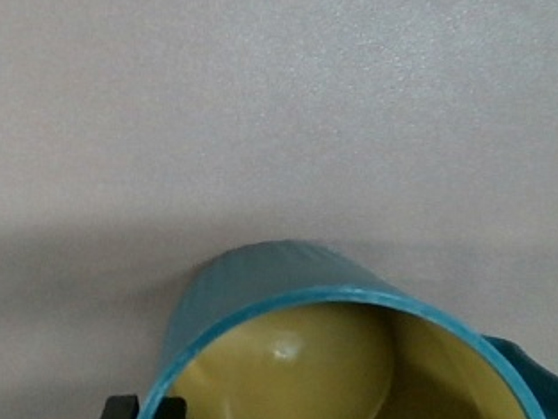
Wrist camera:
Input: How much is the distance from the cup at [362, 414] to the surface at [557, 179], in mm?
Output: 93
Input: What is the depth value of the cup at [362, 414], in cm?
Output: 21.7
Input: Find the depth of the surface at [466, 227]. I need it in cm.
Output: 22.3
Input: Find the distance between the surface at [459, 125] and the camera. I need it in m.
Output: 0.219
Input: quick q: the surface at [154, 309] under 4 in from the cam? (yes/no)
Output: No
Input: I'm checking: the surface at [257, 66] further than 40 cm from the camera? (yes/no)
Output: No
